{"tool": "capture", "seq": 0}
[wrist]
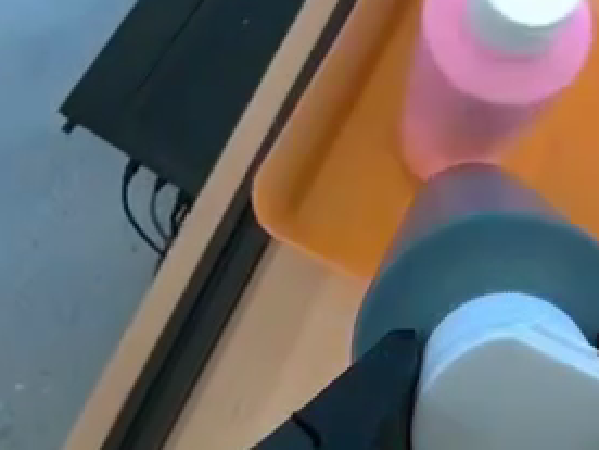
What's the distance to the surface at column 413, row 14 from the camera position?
331 mm
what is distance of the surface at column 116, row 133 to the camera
720 mm
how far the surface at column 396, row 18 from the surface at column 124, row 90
451 mm
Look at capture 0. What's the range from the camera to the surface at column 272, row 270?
326 mm
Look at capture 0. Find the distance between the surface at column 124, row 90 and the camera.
726 mm
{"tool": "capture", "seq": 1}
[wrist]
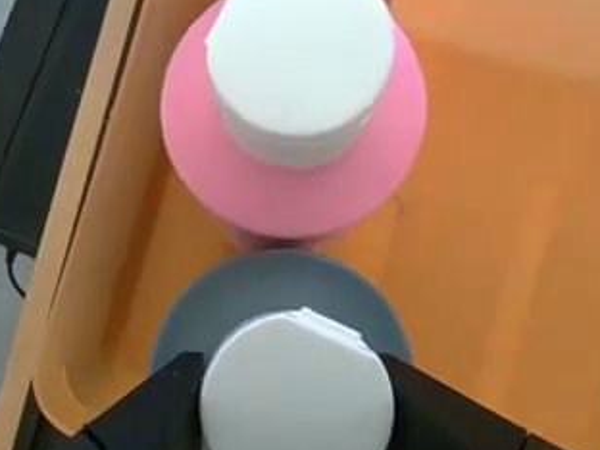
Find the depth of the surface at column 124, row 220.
225 mm
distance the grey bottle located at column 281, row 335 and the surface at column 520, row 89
203 mm
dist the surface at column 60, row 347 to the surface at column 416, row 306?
135 mm
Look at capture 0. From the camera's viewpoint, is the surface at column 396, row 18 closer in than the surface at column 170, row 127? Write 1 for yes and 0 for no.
1
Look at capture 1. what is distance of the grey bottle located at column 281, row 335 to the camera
88 mm
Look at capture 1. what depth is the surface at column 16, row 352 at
231 mm
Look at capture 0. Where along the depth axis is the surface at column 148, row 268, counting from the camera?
1191 mm
